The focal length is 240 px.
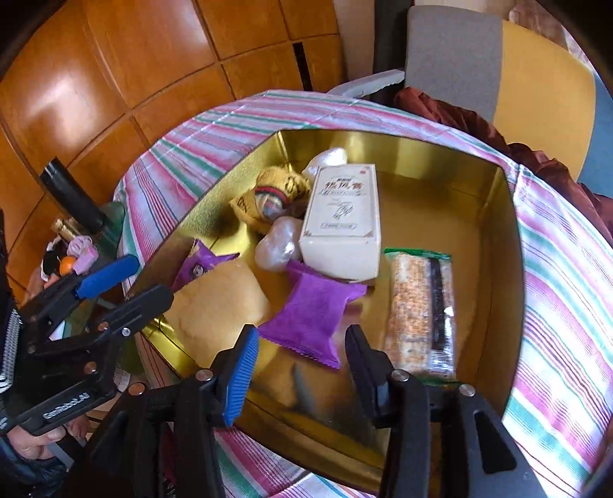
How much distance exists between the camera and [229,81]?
67.2 centimetres

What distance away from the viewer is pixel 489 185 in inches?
6.85

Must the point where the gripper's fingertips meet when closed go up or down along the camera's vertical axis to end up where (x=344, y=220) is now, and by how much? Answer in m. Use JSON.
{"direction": "up", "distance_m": 0.068}

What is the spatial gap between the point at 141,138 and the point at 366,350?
0.881 meters

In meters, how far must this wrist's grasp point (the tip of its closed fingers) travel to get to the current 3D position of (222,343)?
0.051

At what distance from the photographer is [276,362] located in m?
0.161

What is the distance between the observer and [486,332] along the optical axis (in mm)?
131

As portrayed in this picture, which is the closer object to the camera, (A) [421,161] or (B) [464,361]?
(B) [464,361]

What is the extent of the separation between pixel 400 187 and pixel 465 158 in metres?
0.082

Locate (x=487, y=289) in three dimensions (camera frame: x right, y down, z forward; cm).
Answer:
(15.4, 1.8, 14.8)

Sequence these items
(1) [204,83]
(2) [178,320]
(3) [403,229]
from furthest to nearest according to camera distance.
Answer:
1. (1) [204,83]
2. (3) [403,229]
3. (2) [178,320]

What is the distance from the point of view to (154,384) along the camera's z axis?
169mm

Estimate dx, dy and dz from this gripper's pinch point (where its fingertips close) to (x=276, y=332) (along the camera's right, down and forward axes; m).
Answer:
(-0.016, 0.003, 0.008)

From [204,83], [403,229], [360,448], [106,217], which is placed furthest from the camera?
[204,83]

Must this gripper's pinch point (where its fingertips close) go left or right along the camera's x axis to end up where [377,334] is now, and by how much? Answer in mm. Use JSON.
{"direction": "right", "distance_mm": 53}

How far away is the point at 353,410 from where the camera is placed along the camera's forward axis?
13.2 centimetres

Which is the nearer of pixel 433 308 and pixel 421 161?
pixel 433 308

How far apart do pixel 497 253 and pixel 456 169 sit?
0.329ft

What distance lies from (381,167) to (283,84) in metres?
0.952

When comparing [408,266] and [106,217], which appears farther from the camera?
[106,217]

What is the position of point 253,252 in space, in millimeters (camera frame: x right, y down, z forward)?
(-47, -15, 226)

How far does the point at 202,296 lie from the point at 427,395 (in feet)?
0.464

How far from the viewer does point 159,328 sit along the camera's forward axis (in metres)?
0.196

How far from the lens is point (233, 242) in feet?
0.783

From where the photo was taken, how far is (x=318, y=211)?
162 millimetres

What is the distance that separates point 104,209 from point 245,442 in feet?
1.994

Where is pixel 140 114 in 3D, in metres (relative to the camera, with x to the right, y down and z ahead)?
(-0.536, -0.507, 0.516)
